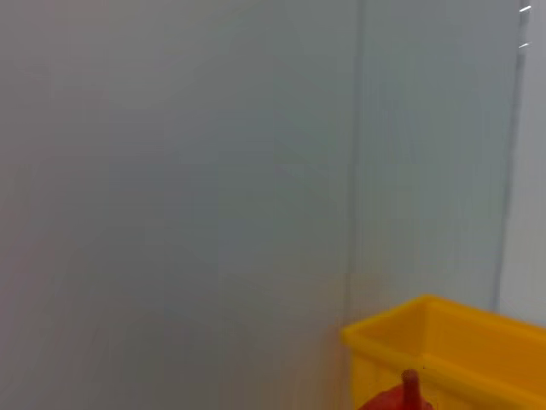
> What distance is the spot at pixel (272, 56) from the camera at, in centimeters? Just the number.
38.3
> Depth ordering question: the spot at pixel (175, 348) in front of the spot at pixel (339, 249) relative to the camera? Yes or no?
Yes
> If I'm looking through this camera, how far away is the spot at pixel (136, 114), in centimeters? Just the number.
29.9
